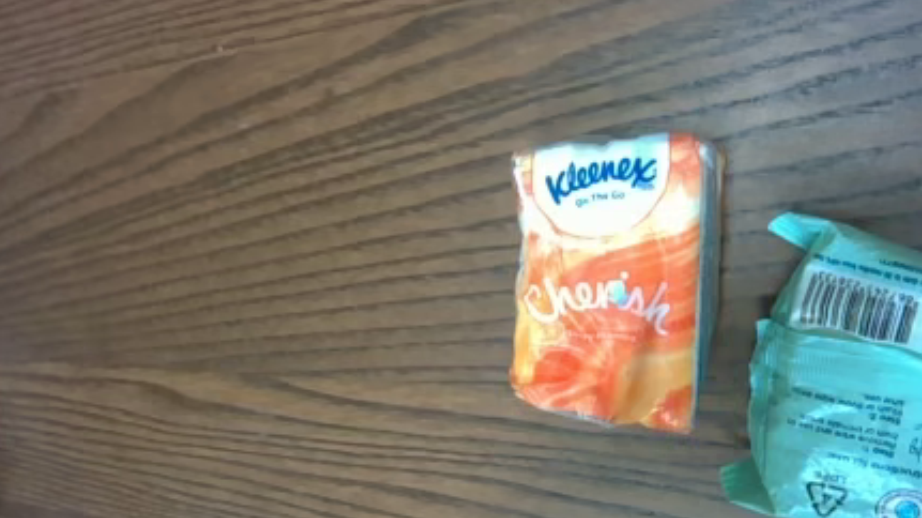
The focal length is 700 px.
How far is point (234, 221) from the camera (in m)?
0.263
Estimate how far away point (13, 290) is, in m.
0.323
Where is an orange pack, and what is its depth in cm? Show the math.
Position in the image: (619, 200)
Edge pixels: (615, 422), (618, 141)
Apparent span = √((618 - 615)² + (422 - 141)²) = 281 px
Real span ≈ 7.4 cm
Depth = focal length × real span / apparent span = 700 × 7.4 / 281 = 18.4 cm
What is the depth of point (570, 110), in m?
0.205
